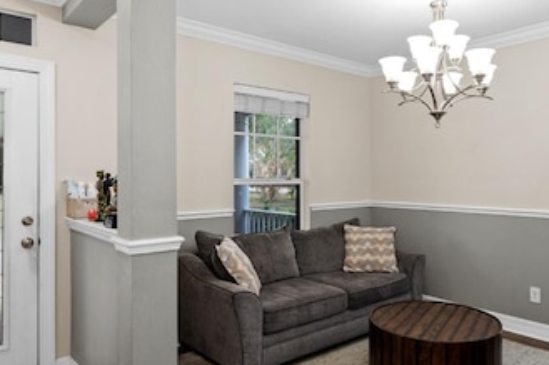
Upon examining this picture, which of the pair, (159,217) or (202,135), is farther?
(202,135)

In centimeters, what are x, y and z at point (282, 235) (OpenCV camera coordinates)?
(10, 48, 411)

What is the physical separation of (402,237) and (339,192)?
0.85 metres

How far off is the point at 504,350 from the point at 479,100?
2.20 m

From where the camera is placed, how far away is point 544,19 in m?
3.45

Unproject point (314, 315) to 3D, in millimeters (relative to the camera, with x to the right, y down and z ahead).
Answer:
(319, 988, 3394)

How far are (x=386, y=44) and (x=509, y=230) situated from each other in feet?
6.81

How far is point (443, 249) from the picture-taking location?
4.45 m

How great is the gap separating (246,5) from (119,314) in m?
2.33

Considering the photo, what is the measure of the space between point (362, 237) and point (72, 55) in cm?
283

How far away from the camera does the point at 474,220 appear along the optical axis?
4.17 m

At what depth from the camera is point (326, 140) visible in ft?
15.9

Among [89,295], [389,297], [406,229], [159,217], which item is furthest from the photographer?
[406,229]

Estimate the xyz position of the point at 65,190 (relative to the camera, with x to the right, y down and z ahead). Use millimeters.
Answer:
(-1409, 55, 3355)

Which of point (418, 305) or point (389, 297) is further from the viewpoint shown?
point (389, 297)

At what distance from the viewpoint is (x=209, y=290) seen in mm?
3309

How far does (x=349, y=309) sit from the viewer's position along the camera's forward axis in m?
3.66

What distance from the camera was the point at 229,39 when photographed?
4.12 m

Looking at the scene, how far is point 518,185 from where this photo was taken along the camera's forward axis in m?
3.81

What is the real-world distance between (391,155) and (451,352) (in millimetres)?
2733

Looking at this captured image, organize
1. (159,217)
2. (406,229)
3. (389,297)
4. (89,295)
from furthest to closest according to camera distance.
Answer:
(406,229)
(389,297)
(89,295)
(159,217)

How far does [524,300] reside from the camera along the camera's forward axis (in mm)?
3796
